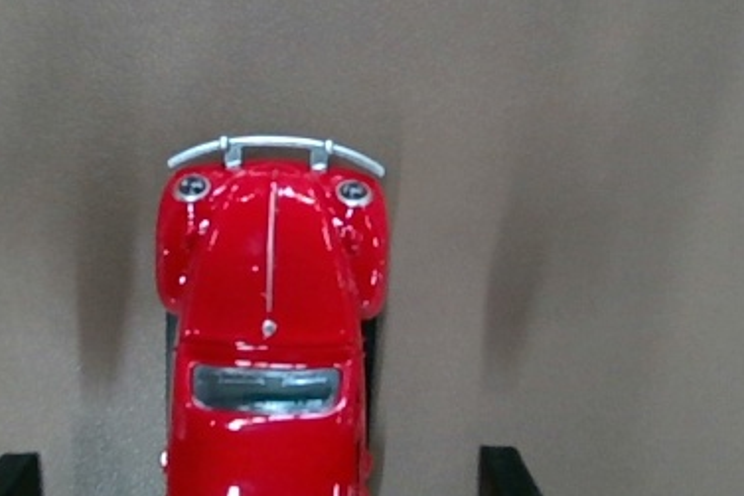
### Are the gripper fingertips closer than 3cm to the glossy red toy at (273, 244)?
No.

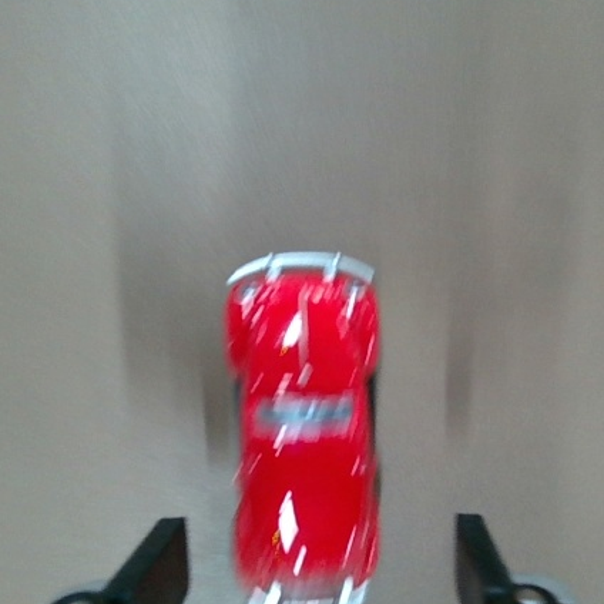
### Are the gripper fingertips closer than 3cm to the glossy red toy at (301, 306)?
No.

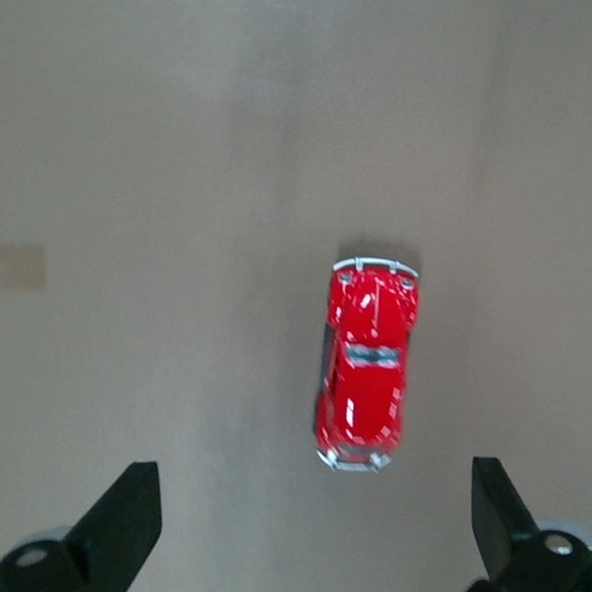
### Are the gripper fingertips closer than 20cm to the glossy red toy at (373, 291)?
Yes.

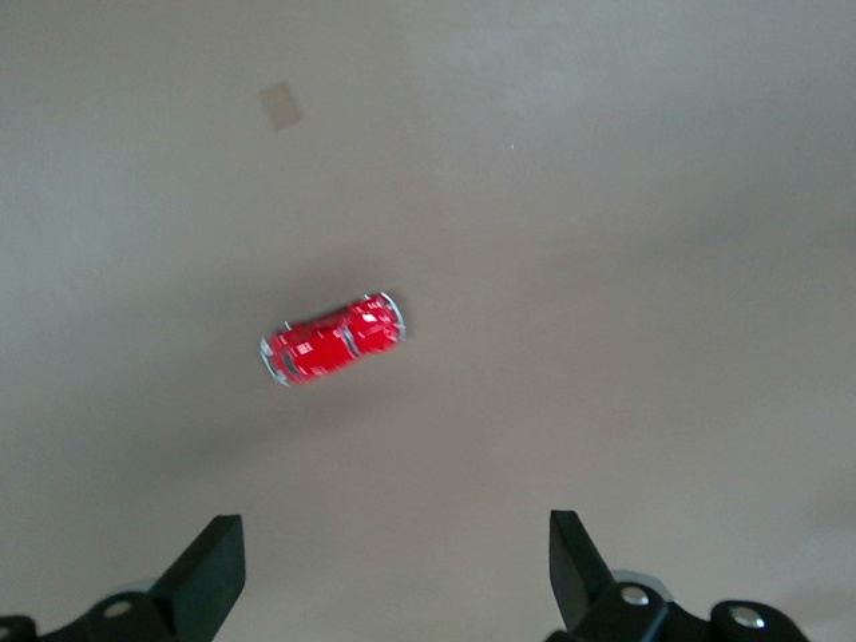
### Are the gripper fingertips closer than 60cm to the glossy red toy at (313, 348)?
Yes.

